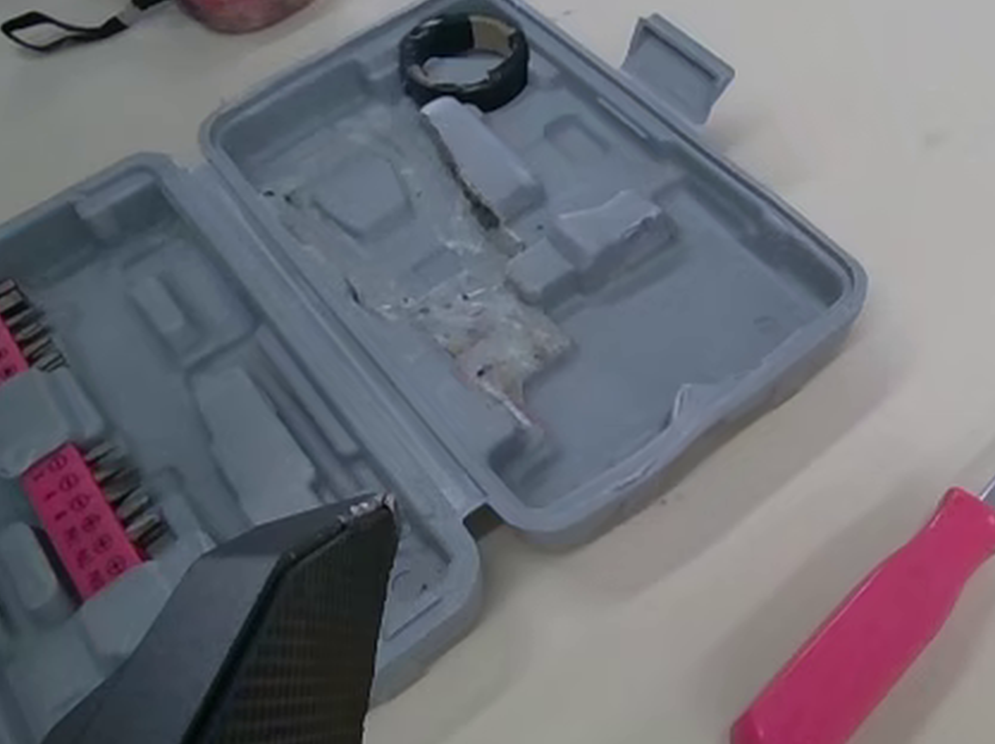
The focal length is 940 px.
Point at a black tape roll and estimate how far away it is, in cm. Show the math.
Location: (459, 34)
Edges: (399, 63), (528, 63)
Size in pixels = 528 - 399 = 129 px
Real size ~ 4.4 cm
Distance from the camera = focal length * real size / size in pixels = 940 * 4.4 / 129 = 32.1 cm
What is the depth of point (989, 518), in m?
0.22
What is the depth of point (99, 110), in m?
0.35
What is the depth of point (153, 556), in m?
0.24
